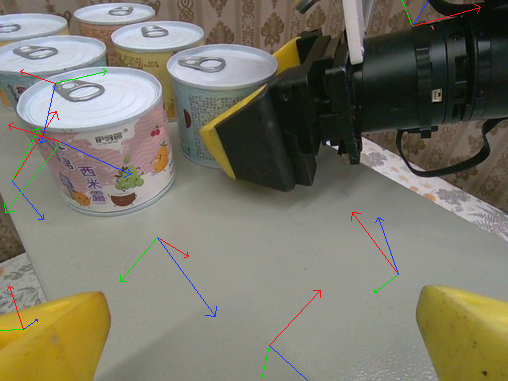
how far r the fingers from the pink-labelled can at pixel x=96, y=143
11.7 cm, roughly.
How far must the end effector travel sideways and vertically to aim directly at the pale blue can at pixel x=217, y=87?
Approximately 2.5 cm to the left and 4.7 cm up.
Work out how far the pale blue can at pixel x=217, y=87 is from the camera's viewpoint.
The pale blue can at pixel x=217, y=87 sits about 18.4 cm away.
